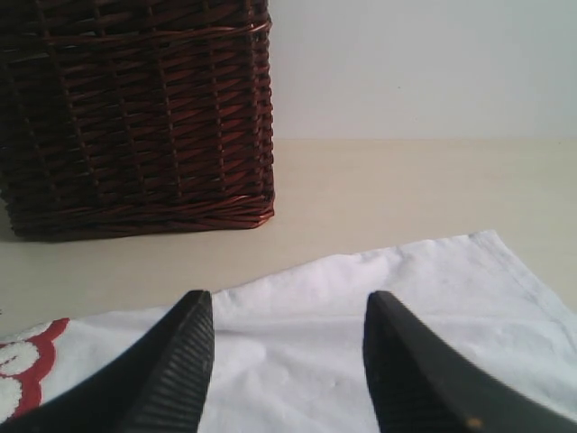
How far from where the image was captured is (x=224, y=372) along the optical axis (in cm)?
32.2

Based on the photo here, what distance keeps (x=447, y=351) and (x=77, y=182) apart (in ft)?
1.390

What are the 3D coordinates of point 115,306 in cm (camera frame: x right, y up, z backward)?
(-14.6, -9.2, -38.2)

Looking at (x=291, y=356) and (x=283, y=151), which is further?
(x=283, y=151)

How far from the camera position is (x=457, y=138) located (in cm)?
65.6

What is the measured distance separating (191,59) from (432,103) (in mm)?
378

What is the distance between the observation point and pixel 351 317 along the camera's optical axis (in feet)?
1.194

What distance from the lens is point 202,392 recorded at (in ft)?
0.350

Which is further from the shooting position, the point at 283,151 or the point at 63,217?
the point at 283,151

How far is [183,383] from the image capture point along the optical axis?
9.0cm

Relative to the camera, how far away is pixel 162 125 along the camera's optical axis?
0.411m

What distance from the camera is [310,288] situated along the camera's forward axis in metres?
0.394

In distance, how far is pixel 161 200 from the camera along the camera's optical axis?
0.456 meters

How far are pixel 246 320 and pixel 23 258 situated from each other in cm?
24.3

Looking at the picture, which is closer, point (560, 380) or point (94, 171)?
point (560, 380)

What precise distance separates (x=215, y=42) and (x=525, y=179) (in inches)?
16.01

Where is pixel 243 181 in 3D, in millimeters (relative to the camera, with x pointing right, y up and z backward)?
(-45, 17, -458)

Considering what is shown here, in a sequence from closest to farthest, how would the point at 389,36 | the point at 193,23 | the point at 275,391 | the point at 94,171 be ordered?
the point at 275,391 < the point at 193,23 < the point at 94,171 < the point at 389,36

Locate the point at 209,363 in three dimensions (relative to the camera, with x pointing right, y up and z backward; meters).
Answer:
(-0.020, -0.042, -0.114)

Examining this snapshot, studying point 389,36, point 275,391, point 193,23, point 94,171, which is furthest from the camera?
point 389,36

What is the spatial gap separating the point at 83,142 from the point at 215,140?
121 millimetres

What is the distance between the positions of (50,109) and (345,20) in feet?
1.216

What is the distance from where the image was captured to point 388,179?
0.559 m
